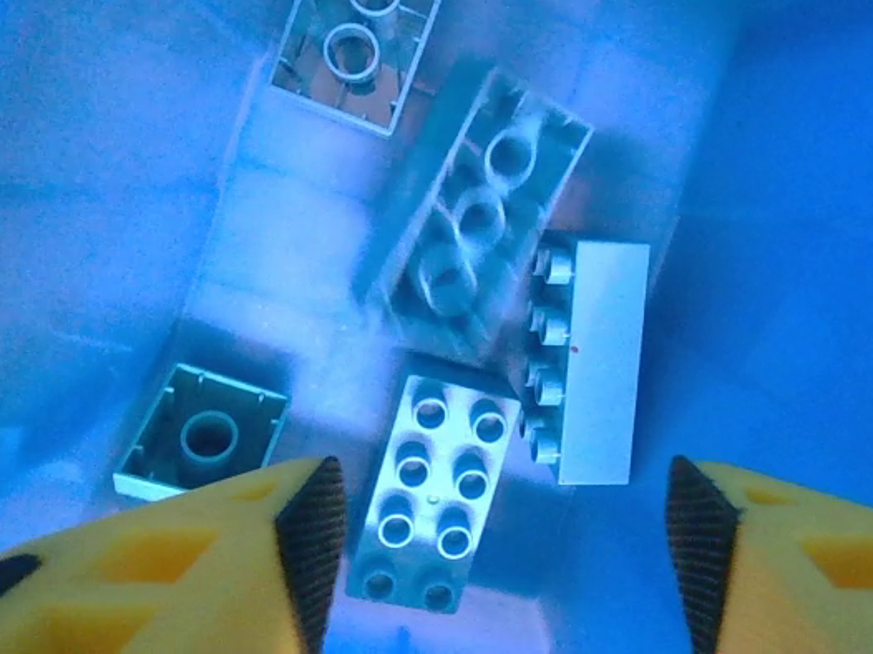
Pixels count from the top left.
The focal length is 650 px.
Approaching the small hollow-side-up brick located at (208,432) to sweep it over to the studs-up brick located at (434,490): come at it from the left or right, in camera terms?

left

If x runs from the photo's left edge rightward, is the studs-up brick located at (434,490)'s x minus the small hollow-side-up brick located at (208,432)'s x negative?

no

